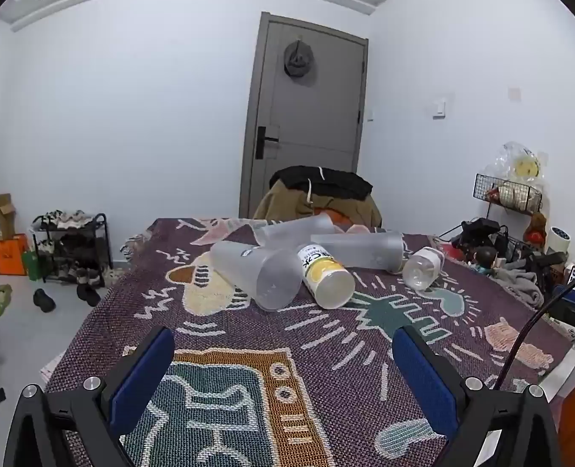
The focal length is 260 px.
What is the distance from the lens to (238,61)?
4.938ft

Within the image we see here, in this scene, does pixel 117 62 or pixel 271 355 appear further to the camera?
pixel 117 62

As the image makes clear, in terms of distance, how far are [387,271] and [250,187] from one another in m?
1.447

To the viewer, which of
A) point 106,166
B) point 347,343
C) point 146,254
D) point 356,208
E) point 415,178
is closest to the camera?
point 347,343

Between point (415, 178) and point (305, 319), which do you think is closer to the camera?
point (305, 319)

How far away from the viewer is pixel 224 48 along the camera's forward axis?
1445mm

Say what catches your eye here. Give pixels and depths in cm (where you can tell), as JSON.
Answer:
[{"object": "frosted clear cup", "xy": [256, 272]}, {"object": "shoe rack", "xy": [71, 248], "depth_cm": 136.5}, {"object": "patterned woven cloth", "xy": [236, 337], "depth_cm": 27.6}, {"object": "white label", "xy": [431, 257], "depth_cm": 44.4}, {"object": "yellow-and-white printed cup", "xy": [326, 276], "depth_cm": 34.2}, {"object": "grey door", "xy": [304, 112], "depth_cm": 174.4}]

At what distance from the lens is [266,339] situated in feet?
0.929

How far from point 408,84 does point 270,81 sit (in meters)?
0.925

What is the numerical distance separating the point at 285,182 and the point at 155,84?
1196 millimetres

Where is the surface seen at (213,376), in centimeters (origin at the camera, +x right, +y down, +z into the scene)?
(-7.0, 13.6, 21.5)

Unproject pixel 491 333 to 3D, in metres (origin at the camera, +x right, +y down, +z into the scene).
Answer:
(0.323, 0.150, 0.294)

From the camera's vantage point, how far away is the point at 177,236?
0.535 m

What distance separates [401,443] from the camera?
0.497 feet

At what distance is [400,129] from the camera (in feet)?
4.713

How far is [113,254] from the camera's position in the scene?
5.492 ft

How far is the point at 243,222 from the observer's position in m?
0.609

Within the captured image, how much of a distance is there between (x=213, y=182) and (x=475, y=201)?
1.574m
